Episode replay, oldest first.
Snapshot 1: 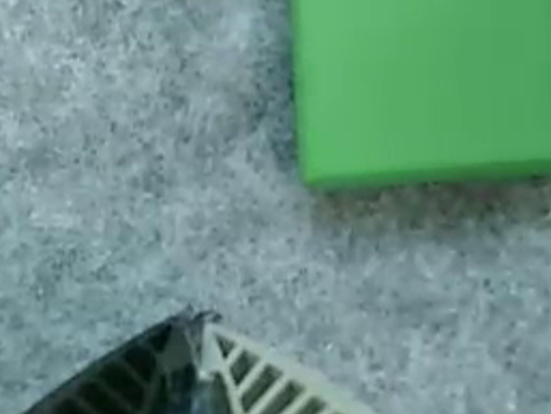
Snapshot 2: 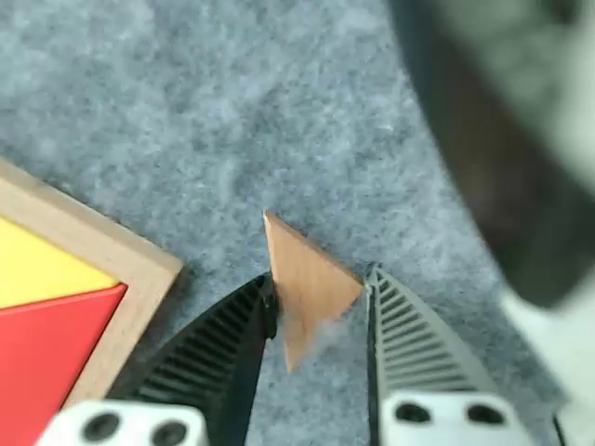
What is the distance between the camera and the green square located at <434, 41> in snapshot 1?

approx. 0.123 m

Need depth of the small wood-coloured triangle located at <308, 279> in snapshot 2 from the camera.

approx. 0.117 m

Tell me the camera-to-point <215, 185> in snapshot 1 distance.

approx. 0.133 m

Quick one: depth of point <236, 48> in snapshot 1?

approx. 0.134 m

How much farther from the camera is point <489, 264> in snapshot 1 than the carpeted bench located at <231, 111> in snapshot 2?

0.023 m

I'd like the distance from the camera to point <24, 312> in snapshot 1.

approx. 0.135 m

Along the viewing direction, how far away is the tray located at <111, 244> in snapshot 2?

approx. 0.112 m

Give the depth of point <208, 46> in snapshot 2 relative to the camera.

approx. 0.102 m

